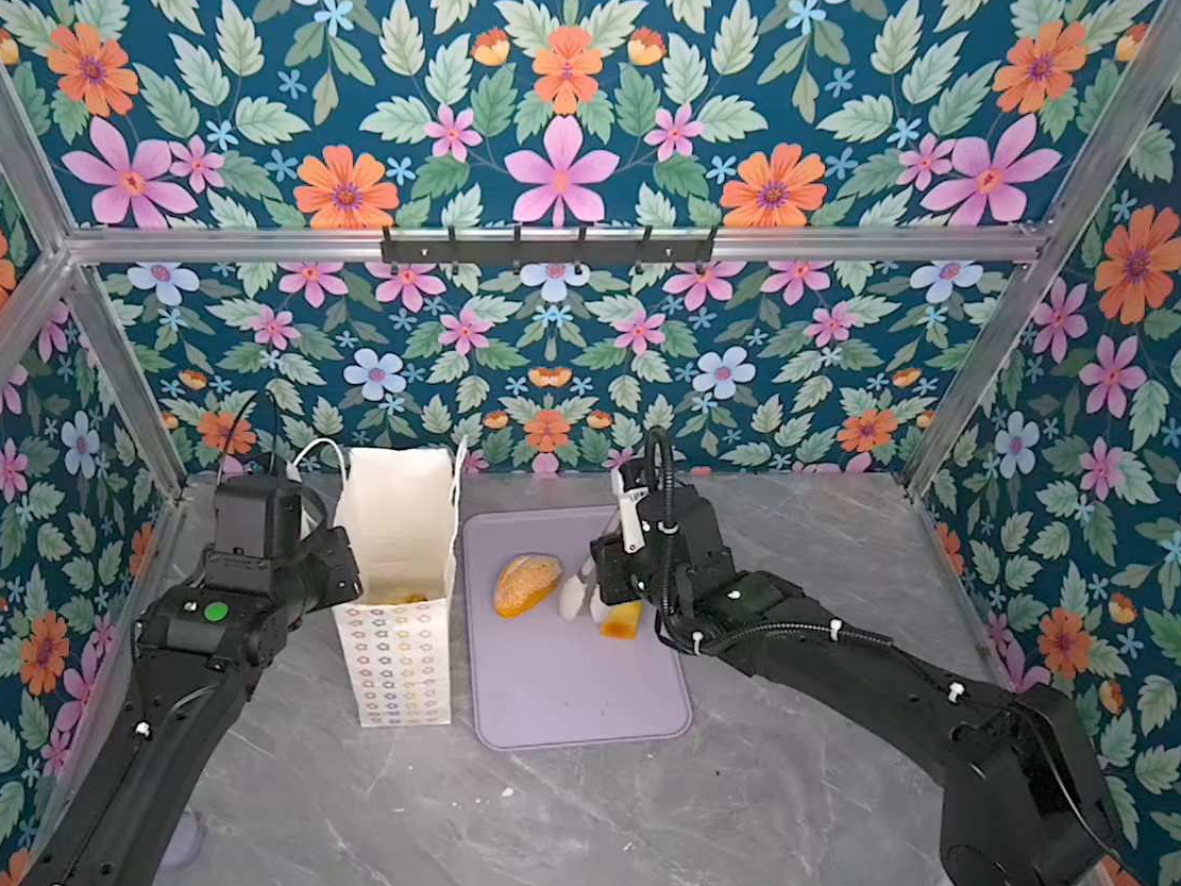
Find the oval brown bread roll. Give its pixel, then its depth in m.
(523, 582), 1.041 m
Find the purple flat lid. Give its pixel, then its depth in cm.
(188, 840), 86.0 cm
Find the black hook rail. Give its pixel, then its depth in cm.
(452, 250), 93.7 cm
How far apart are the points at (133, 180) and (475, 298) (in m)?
0.42
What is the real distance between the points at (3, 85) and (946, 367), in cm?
121.5
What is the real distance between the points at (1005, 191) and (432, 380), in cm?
75.0
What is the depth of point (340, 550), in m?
0.69
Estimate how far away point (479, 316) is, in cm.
105.0
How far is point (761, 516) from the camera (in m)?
1.19
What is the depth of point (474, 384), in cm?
113.6
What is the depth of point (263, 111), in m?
0.84
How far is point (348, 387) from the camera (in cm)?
113.4
